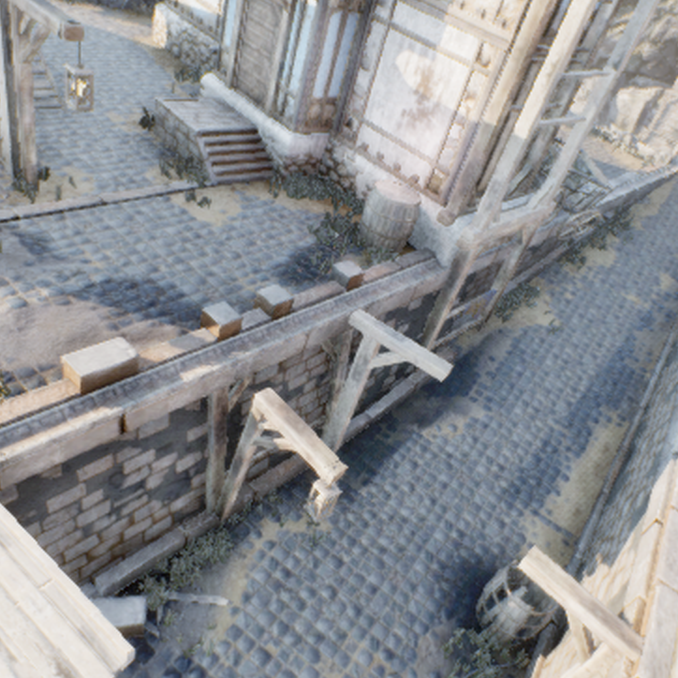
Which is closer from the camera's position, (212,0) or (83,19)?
(212,0)

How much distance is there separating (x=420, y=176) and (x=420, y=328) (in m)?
3.06

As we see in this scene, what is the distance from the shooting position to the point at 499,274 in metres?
14.3

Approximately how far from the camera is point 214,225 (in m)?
10.9

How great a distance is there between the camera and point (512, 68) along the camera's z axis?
32.7 ft

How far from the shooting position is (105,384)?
714cm

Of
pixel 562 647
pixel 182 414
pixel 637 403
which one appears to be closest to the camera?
pixel 182 414

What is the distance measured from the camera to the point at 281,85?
12.5 meters

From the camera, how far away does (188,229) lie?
10.5 m

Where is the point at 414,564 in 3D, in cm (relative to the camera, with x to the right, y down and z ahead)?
(133, 397, 1032)

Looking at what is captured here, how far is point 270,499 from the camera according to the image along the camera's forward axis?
10.3 metres

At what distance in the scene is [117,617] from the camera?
26.2 feet

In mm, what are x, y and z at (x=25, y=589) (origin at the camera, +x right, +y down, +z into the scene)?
(-2636, 2110, 4966)

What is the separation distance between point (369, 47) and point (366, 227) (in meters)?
3.53

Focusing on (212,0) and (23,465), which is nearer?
(23,465)

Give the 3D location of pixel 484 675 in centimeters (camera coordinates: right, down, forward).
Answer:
(222, 515, 893)

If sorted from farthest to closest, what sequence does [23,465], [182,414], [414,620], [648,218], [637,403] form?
[648,218]
[637,403]
[414,620]
[182,414]
[23,465]

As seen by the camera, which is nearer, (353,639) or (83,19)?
(353,639)

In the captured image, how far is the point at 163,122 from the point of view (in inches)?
500

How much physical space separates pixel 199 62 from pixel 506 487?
44.3ft

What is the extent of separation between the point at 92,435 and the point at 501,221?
27.8 ft

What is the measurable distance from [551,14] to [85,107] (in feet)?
25.3

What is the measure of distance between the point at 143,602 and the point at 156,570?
31.6 inches
